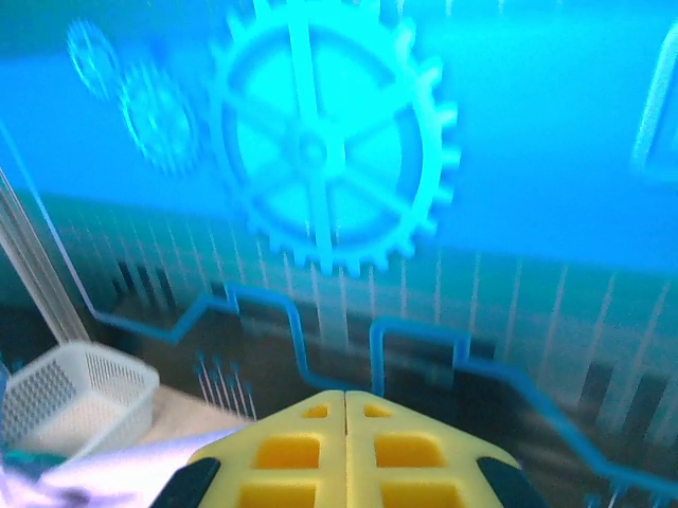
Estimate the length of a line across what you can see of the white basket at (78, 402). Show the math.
Physical size ≈ 25.8 cm
Edges: (8, 389), (152, 413)
Size in pixels = √((152 − 8)² + (413 − 389)²) = 146 px
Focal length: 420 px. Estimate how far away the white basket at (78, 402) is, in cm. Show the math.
Distance from the camera = focal length × physical size ÷ size in pixels = 420 × 25.8 ÷ 146 = 74.2 cm
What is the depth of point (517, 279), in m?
0.390
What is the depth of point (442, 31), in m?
0.316
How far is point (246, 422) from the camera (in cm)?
72.6
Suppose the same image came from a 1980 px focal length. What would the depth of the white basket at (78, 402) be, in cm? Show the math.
Distance from the camera = focal length × physical size ÷ size in pixels = 1980 × 25.8 ÷ 146 = 349.9 cm
